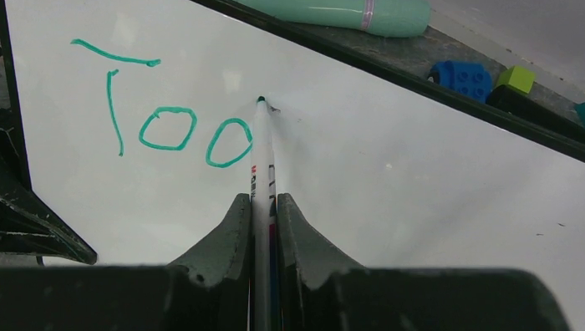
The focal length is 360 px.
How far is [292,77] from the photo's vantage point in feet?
0.54

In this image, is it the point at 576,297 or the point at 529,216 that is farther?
the point at 576,297

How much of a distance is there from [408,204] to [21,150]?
25.0 centimetres

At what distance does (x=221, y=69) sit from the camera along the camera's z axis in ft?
0.56

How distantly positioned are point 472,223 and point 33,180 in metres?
0.28

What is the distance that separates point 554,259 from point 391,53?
0.28 metres

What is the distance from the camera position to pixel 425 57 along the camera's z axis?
1.365 ft

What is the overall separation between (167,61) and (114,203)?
0.396 feet

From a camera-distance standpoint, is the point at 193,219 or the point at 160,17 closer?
the point at 160,17

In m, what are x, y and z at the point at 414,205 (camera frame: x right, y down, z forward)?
(0.063, 0.020, 0.192)

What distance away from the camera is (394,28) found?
385 mm

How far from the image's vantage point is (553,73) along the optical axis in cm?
44.8

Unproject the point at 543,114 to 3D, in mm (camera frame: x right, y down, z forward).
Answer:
(256, -53, 382)

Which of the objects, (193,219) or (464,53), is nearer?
(193,219)

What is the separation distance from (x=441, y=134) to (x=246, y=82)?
9.4 centimetres

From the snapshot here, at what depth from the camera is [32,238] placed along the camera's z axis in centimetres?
27.2

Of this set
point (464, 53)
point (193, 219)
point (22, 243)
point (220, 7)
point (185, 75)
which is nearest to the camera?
point (220, 7)

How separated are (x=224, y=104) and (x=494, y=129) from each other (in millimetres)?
125

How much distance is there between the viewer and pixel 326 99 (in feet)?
0.55

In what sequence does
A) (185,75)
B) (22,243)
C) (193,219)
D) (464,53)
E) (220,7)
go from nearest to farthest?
(220,7), (185,75), (193,219), (22,243), (464,53)

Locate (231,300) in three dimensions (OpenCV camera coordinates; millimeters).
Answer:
(-11, 25, 66)

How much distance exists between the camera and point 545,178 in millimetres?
171

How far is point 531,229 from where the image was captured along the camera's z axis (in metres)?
0.19
